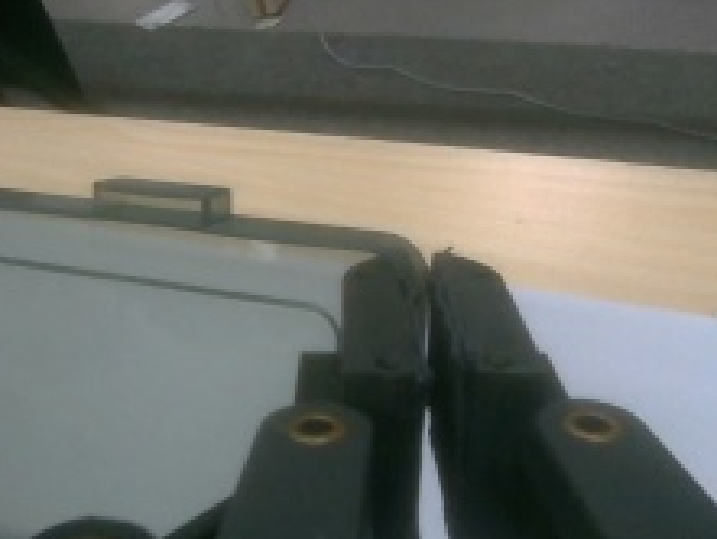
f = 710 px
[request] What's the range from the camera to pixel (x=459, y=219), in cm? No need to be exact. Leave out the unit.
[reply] 32
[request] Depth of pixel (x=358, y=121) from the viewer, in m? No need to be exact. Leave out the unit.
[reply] 1.45
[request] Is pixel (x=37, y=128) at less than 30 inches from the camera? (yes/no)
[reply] yes
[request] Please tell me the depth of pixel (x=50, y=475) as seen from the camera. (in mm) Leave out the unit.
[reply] 168
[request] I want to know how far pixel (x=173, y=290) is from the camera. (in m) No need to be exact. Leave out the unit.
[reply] 0.16
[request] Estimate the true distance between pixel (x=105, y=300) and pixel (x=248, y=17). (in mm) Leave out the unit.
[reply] 1743
